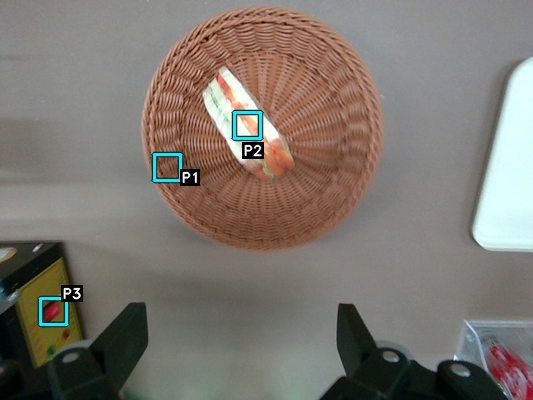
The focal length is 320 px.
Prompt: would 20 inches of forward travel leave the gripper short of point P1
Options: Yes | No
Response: No

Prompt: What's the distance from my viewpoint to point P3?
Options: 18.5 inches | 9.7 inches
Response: 18.5 inches

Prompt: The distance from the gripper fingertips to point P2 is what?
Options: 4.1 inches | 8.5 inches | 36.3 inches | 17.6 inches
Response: 8.5 inches

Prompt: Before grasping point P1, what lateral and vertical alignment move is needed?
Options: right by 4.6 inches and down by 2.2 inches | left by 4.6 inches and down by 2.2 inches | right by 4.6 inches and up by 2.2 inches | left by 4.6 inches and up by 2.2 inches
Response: left by 4.6 inches and up by 2.2 inches

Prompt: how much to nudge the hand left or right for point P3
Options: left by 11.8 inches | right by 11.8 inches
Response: left by 11.8 inches

